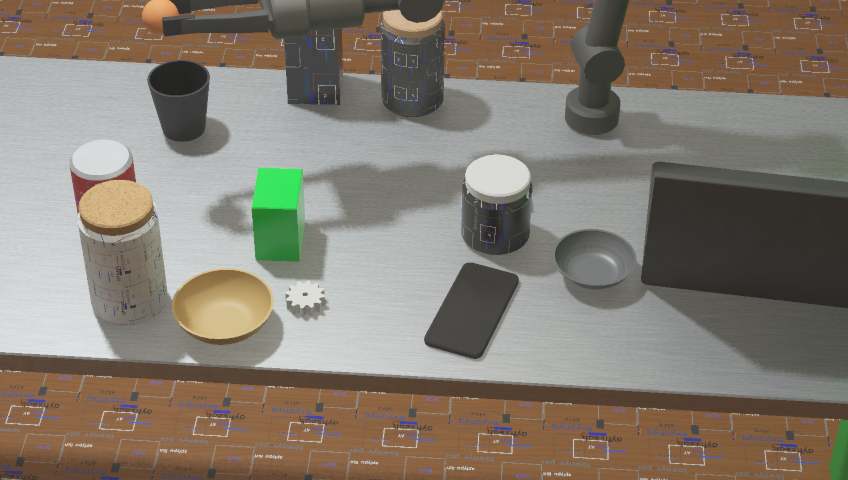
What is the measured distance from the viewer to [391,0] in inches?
80.49

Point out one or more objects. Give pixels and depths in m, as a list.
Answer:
- phone [471, 310]: 1.986 m
- bowl [594, 258]: 2.060 m

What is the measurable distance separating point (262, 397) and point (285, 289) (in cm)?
92.3

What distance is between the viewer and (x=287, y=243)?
203.6 cm

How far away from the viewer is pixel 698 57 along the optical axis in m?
3.65

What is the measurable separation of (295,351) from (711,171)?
59.3cm

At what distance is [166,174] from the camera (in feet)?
7.13

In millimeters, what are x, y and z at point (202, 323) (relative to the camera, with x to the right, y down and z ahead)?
(-253, 96, 1972)

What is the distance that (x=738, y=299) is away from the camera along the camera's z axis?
2.02 m

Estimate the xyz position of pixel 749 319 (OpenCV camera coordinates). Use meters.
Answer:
(0.376, 0.092, 1.991)

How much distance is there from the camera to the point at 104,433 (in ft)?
9.35

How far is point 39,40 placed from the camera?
12.045 ft

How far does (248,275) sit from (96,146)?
0.24 metres

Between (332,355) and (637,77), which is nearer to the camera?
(332,355)

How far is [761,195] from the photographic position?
1.86 metres

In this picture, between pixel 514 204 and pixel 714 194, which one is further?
pixel 514 204

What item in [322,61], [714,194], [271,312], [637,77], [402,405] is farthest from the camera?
[637,77]

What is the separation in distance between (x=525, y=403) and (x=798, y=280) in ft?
3.27
